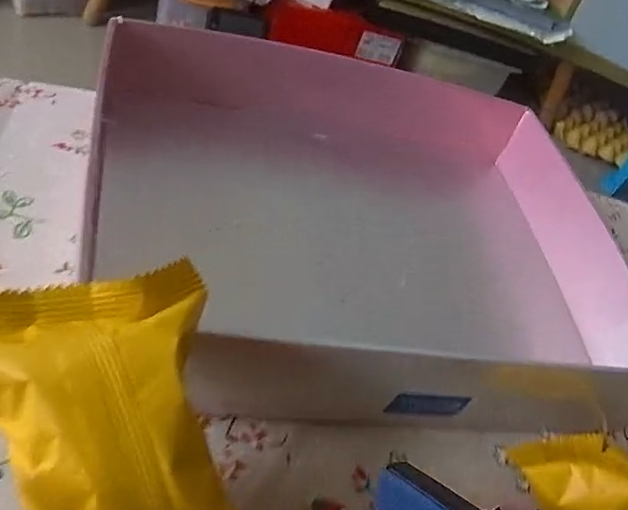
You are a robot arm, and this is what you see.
(1) From the camera's viewpoint, is point column 318, row 143 closer in than point column 443, row 420?
Solution: Nope
(2) distance from camera to point column 357, row 62? Tell me briefly.
Solution: Somewhere near 13.8 inches.
(3) how far is it point column 357, row 62 to point column 601, row 40
Tell me briefly.
Solution: 37.7 inches or so.
(4) How far are point column 400, row 302 and point column 89, row 81 from each other? Tell me briefly.
Solution: 30.0 inches
(5) Let me check the distance from point column 231, row 391 to point column 443, row 420. Tell me briefly.
Solution: 3.4 inches
(6) Say the depth of point column 231, row 391. Tell me briefly.
Solution: 8.3 inches from the camera.
(7) What's the distance from my viewpoint to point column 601, row 40? Tell me briefly.
Solution: Estimated at 43.4 inches.
